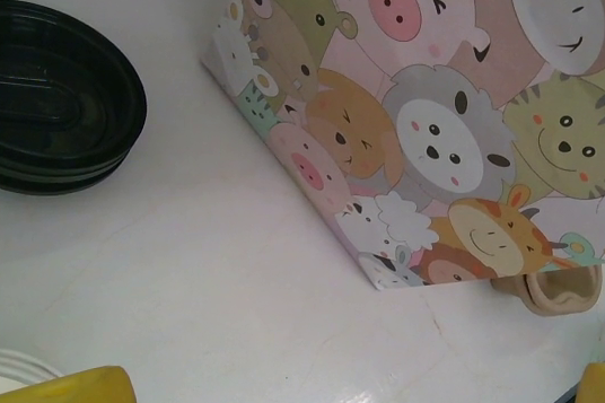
Which direction, left or right, do you sweep the black plastic sip lid to get it farther from the gripper, as the camera sees it?
Left.

Should a person facing the camera turn right to look at the black plastic sip lid?
Yes.

